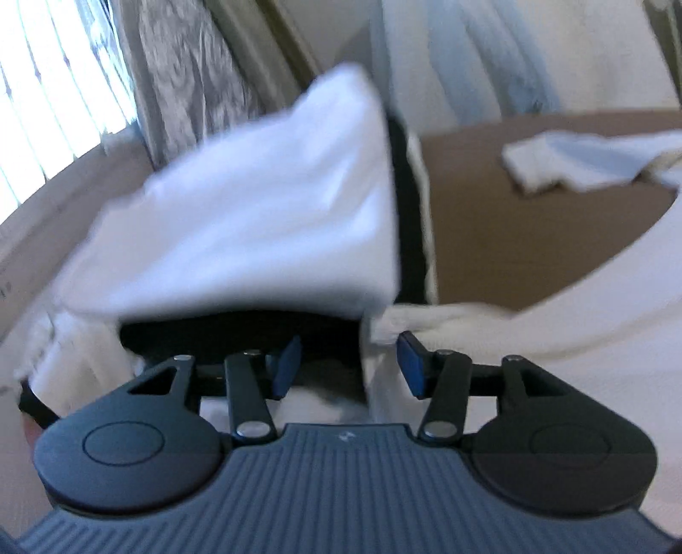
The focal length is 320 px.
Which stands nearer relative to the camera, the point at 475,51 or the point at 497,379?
the point at 497,379

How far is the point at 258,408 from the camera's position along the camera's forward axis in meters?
0.072

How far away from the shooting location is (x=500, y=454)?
5.1 centimetres

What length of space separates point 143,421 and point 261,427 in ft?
0.093

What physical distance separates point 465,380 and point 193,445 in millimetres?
74

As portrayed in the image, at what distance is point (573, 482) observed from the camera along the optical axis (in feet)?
0.127

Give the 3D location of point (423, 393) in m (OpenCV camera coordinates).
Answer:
(0.029, 0.041, 0.106)

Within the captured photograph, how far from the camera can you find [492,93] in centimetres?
69.9

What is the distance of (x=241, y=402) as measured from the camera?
0.243 feet

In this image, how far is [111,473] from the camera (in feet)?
0.132

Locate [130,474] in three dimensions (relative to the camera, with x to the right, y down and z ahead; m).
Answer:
(-0.041, 0.037, 0.042)

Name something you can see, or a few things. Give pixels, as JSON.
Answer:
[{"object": "bright window", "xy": [51, 94]}, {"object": "folded white garment", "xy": [256, 213]}]

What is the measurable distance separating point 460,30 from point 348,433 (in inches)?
38.00

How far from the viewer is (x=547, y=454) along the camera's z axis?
4.8 centimetres

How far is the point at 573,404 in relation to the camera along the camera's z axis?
0.060 metres

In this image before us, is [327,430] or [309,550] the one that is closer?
[309,550]

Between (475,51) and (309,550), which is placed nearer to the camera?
(309,550)

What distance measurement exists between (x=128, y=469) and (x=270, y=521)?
0.030 meters
